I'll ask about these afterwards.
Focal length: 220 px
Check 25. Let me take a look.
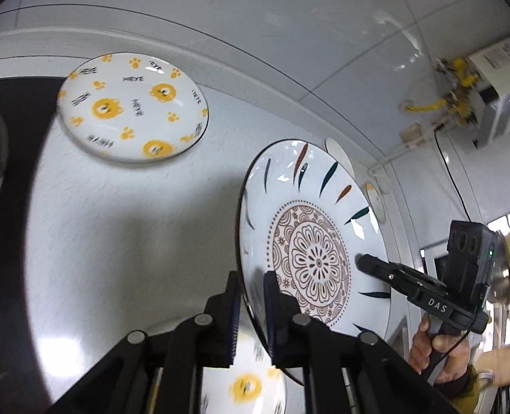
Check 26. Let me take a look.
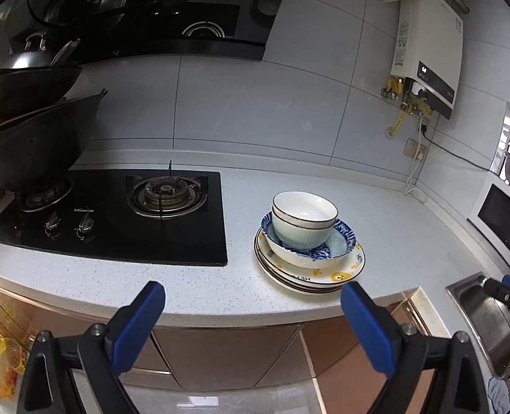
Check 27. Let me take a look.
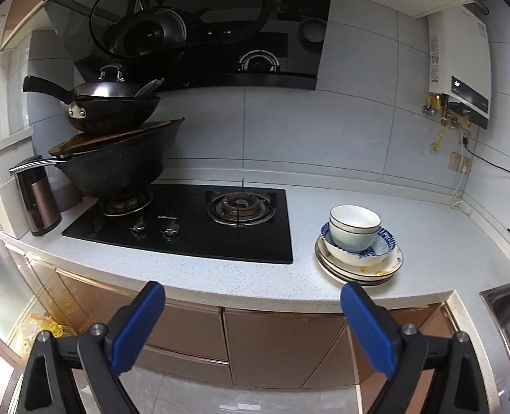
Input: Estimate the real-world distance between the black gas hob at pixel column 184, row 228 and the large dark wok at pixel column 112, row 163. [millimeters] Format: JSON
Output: {"result_mm": 263}
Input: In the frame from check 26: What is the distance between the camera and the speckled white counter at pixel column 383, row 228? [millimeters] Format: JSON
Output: {"result_mm": 602}
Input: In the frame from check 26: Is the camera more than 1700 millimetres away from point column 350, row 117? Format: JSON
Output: {"result": false}
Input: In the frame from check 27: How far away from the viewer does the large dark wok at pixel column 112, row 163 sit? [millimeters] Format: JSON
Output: {"result_mm": 464}
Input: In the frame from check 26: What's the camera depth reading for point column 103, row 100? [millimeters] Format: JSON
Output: {"result_mm": 565}
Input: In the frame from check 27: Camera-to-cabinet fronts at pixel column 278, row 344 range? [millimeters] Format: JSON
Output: {"result_mm": 499}
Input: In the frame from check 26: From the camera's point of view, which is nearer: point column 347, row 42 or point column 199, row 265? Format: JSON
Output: {"result": "point column 199, row 265"}
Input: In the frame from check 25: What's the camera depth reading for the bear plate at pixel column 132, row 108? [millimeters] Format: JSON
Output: {"result_mm": 244}
